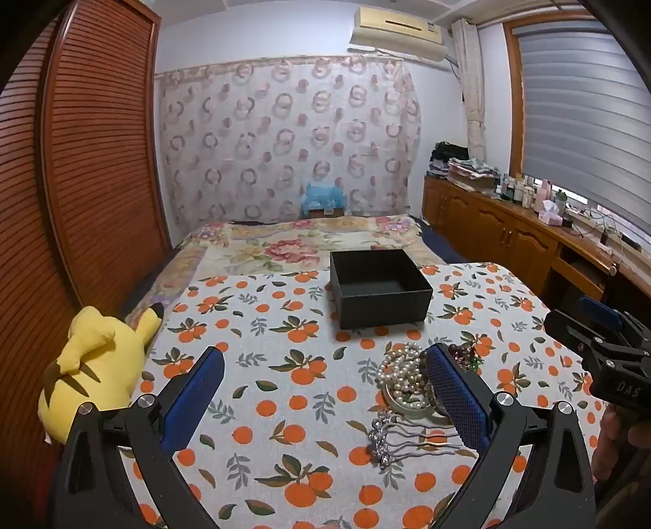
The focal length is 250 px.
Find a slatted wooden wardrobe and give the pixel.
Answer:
(94, 163)

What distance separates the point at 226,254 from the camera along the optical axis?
3.847 ft

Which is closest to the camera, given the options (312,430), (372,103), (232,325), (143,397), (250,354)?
(143,397)

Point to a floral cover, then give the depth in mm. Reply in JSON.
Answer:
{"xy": [301, 240], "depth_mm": 1336}

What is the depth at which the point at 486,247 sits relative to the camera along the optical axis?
1.460 metres

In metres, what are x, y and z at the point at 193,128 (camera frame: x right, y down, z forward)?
(-1.119, -1.256, 1.636)

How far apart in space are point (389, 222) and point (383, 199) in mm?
771

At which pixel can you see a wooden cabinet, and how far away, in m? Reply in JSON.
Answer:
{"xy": [496, 232], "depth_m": 1.340}

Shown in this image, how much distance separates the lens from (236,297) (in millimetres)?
401

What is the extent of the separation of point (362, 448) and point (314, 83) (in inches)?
89.73

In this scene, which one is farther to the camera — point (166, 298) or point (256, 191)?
point (256, 191)

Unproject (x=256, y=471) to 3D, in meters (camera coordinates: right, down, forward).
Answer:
(-0.063, 0.177, 0.171)

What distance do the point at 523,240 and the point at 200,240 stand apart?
6.075ft

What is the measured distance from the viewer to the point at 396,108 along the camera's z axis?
1775 mm

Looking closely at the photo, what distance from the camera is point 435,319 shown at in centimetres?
34.7

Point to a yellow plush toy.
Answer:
[94,366]

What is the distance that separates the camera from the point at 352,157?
200.1 centimetres

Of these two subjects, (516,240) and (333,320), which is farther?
(516,240)

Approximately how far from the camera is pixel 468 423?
0.210 ft

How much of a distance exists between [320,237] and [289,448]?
1.218 metres

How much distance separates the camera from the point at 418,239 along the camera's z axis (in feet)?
4.414
